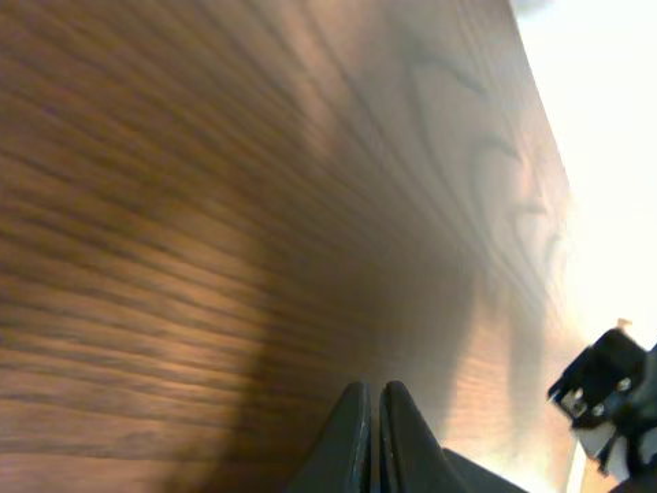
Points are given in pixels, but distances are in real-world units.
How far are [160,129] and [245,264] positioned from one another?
5.0cm

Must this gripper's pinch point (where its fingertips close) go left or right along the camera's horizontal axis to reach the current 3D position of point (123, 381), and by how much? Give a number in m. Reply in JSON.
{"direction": "left", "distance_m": 0.064}

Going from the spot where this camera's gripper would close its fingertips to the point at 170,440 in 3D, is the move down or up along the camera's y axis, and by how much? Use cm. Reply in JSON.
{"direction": "down", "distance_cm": 2.5}

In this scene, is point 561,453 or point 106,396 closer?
point 106,396

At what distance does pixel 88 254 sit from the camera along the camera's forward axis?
113 mm

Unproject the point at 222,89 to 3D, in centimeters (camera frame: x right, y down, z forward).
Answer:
(-3.0, -4.6, 13.3)

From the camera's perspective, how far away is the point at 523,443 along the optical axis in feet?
1.772

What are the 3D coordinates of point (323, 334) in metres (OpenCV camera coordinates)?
(-0.001, 0.037, 0.189)

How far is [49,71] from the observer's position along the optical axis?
3.97 inches

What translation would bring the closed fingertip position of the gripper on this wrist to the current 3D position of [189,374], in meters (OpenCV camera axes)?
(-0.051, 0.006, 0.047)

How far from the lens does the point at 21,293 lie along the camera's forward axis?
0.105 m

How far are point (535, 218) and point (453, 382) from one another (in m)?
0.188

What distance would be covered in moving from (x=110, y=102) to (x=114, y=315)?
0.053 m

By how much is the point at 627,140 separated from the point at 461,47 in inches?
11.04

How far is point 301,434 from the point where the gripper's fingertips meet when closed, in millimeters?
107

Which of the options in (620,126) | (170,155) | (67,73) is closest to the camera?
(67,73)

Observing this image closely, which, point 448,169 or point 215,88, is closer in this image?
point 215,88

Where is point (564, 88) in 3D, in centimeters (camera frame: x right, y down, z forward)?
(20.1, -13.5, 35.9)

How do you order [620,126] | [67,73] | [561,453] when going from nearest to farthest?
[67,73] → [620,126] → [561,453]

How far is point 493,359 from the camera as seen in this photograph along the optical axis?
1.237ft

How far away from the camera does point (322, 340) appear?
189mm

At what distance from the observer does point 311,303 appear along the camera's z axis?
0.587 ft

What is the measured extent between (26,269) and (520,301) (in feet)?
1.311

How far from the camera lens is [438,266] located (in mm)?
261

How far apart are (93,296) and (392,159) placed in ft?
0.445

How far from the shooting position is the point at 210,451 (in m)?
0.153

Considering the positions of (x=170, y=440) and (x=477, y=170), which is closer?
(x=170, y=440)
